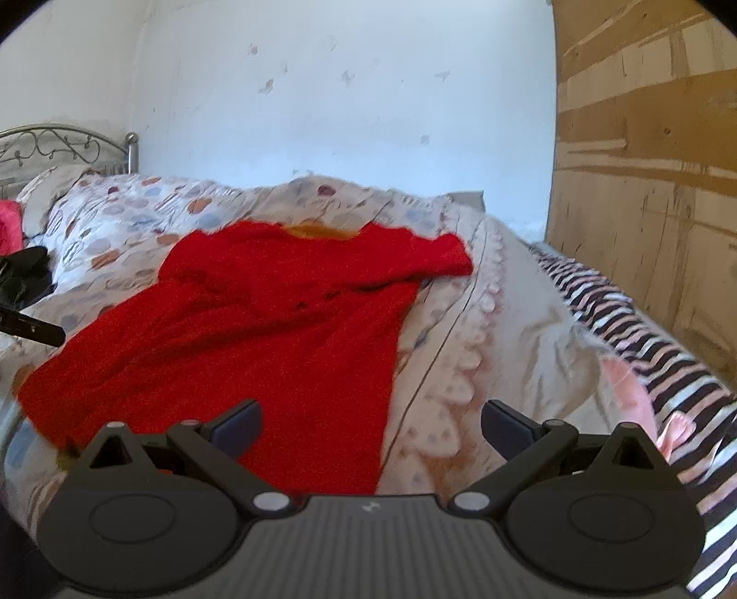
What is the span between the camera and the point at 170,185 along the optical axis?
78.6cm

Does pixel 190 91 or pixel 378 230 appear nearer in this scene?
pixel 378 230

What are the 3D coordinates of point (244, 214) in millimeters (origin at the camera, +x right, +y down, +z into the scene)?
(-282, -234, 691)

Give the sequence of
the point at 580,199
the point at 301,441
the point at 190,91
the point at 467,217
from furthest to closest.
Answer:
1. the point at 190,91
2. the point at 580,199
3. the point at 467,217
4. the point at 301,441

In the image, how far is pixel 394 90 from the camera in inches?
51.23

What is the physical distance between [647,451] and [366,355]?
0.663ft

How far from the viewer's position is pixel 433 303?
38.0 centimetres

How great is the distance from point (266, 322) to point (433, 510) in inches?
10.16

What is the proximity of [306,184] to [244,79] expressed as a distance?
117.1cm

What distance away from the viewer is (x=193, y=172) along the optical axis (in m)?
1.569

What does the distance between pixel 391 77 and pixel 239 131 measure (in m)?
0.802

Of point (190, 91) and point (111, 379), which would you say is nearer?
point (111, 379)

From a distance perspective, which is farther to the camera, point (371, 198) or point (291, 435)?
point (371, 198)

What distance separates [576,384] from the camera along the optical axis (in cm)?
24.1

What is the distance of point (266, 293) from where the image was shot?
1.168ft

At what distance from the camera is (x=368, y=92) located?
132.1 centimetres

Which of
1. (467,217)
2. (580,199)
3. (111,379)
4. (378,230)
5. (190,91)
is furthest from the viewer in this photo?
(190,91)

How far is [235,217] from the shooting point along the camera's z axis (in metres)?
0.683

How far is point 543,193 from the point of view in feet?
4.527

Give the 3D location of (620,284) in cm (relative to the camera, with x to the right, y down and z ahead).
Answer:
(72.4, -10.6, 80.2)

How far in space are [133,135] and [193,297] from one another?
1996 mm

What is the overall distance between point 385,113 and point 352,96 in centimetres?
18.2

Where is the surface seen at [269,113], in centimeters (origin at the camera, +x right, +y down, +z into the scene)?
(-51.0, -102.8, 140.6)
